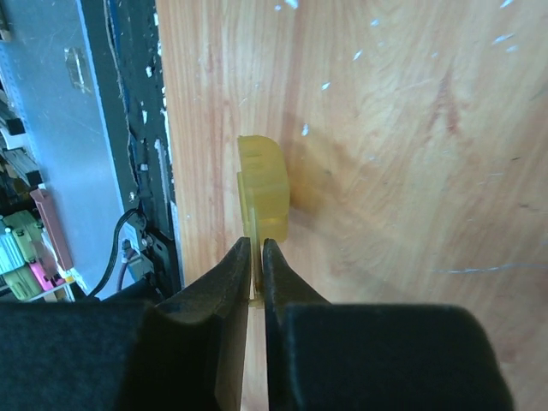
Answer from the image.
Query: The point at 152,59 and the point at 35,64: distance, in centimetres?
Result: 31 cm
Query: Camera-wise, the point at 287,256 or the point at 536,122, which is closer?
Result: the point at 536,122
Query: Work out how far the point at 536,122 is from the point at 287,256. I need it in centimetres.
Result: 15 cm
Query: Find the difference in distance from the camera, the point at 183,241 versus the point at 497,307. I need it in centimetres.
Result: 19 cm
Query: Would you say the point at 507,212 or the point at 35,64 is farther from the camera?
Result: the point at 35,64
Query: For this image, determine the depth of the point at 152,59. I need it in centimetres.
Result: 25 cm
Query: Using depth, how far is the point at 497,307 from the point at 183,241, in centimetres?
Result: 26 cm
